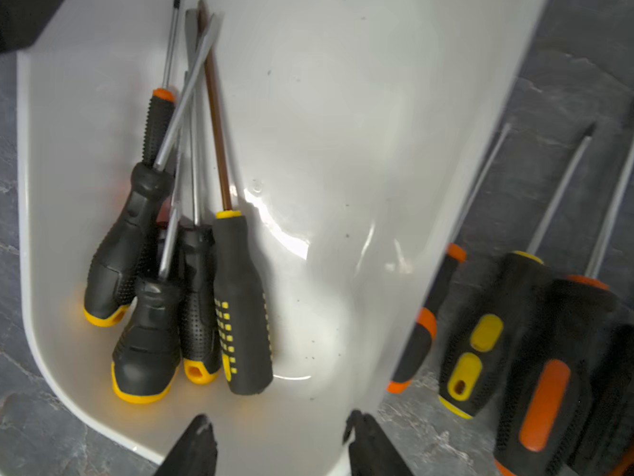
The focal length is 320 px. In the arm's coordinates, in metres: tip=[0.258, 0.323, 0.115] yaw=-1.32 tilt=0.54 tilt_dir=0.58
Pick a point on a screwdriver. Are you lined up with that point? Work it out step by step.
Screwdriver: at (488, 328)
Spot straight below the gripper: (310, 355)
Gap right in the picture ≈ 0.090 m
Gap up in the picture ≈ 0.021 m
Picture right, in the arm's axes = (cos(yaw), sin(yaw)) = (cos(-1.32), sin(-1.32)) = (0.248, -0.969)
Picture up, in the arm's axes = (-sin(yaw), cos(yaw)) = (0.969, 0.248)
Move = gap right × picture right + gap up × picture up = 0.090 × (0.248, -0.969) + 0.021 × (0.969, 0.248) = (0.043, -0.082) m
Target = tip + move = (0.258, 0.323) + (0.043, -0.082) = (0.301, 0.241) m
Length of the move = √(0.043² + (-0.082)²) = 0.093 m
Lined up (within 0.02 m)? 0.093 ≥ 0.02, so no
